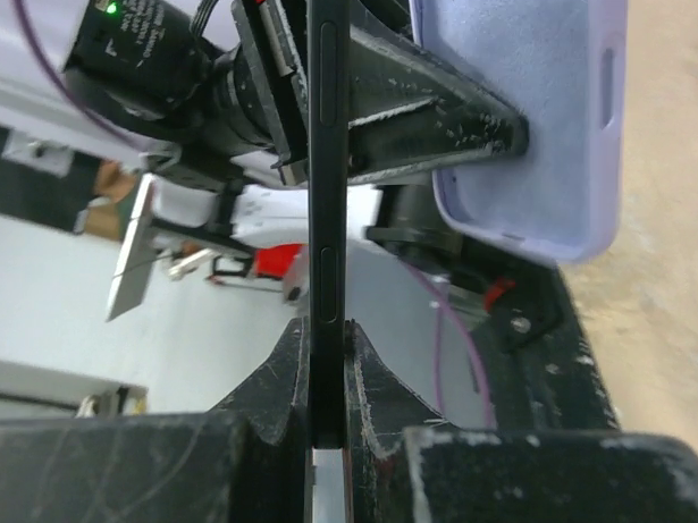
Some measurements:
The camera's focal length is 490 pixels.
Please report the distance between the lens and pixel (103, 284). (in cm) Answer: 269.2 centimeters
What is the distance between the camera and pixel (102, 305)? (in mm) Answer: 2617 millimeters
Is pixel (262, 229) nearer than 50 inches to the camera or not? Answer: yes
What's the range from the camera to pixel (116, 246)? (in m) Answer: 2.864 meters
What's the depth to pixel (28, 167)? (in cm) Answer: 102.9 centimeters
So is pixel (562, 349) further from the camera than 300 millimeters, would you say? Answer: yes
